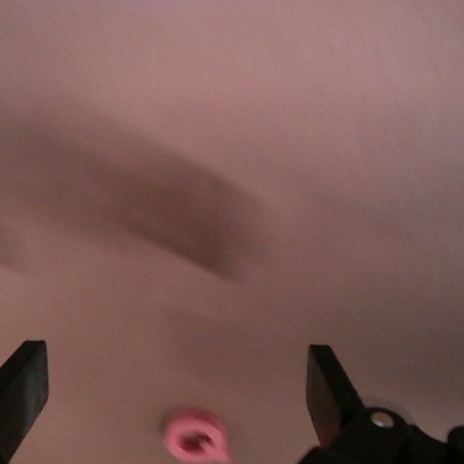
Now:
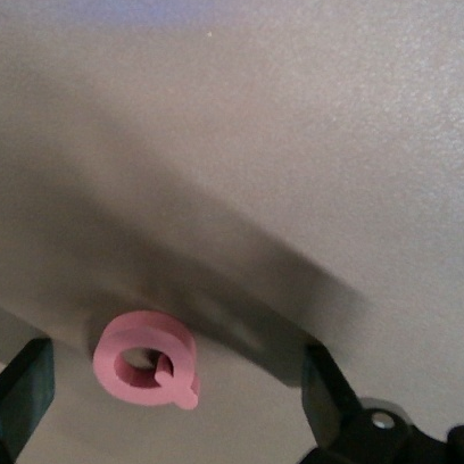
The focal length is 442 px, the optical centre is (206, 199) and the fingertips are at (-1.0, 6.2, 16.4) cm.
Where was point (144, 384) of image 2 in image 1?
[195, 450]
